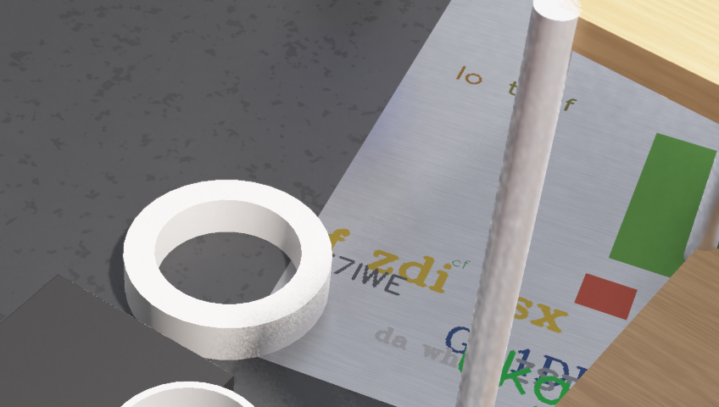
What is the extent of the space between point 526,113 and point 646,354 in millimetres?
291

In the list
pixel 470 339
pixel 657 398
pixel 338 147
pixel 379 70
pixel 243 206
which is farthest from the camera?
pixel 379 70

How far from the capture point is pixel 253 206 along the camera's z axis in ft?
2.614

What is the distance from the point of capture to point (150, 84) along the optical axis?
899 millimetres

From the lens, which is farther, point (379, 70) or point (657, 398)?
point (379, 70)

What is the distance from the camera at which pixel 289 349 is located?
75.4 centimetres

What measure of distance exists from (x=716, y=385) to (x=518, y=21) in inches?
12.70

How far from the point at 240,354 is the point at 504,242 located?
24.2cm

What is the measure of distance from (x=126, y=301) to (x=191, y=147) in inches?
4.91

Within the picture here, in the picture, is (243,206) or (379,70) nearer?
(243,206)

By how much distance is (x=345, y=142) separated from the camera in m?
0.874

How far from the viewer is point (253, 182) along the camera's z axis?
80.7cm

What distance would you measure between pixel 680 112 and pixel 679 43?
46.4 centimetres

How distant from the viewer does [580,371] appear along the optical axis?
2.488 feet

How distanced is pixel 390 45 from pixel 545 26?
47.7cm

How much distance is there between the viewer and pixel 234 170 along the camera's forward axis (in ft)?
2.784

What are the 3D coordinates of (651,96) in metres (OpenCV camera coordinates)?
(0.182, -0.067, 0.928)

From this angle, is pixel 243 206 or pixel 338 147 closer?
pixel 243 206

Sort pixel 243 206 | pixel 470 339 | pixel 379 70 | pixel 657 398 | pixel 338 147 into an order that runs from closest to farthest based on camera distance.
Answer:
pixel 470 339 < pixel 657 398 < pixel 243 206 < pixel 338 147 < pixel 379 70

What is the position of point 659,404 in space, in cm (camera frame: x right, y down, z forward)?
(14.7, 9.9, 72.9)

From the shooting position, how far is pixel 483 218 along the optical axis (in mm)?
836

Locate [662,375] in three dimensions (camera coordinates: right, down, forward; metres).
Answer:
(0.152, 0.086, 0.743)

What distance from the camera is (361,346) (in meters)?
0.759
